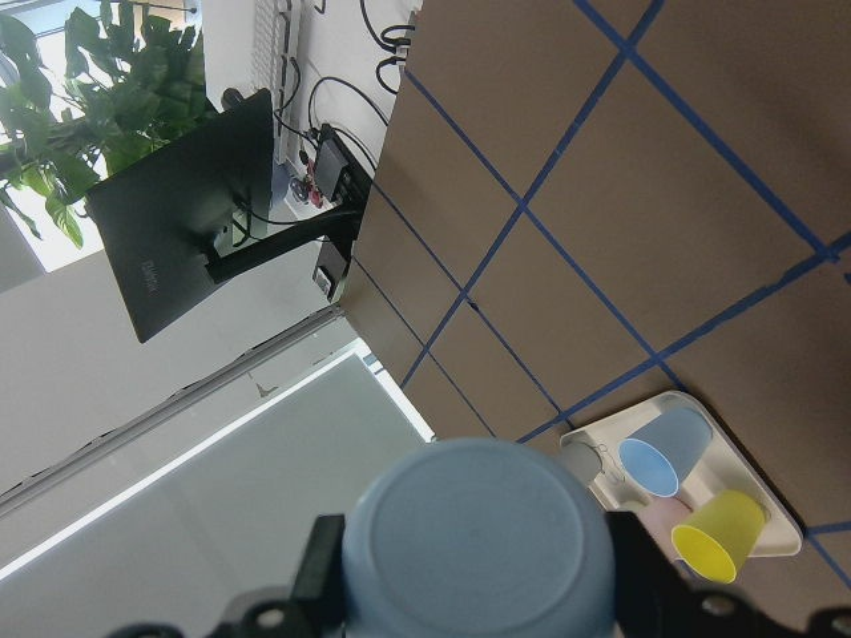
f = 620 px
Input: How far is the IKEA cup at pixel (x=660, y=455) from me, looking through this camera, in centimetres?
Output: 64.3 cm
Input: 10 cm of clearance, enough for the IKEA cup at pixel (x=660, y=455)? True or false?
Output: True
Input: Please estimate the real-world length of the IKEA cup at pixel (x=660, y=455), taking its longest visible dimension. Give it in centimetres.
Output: 10.1 cm
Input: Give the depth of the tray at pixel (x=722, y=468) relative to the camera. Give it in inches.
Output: 27.7 in
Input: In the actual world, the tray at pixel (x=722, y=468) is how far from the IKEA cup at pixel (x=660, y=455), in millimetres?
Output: 115 mm
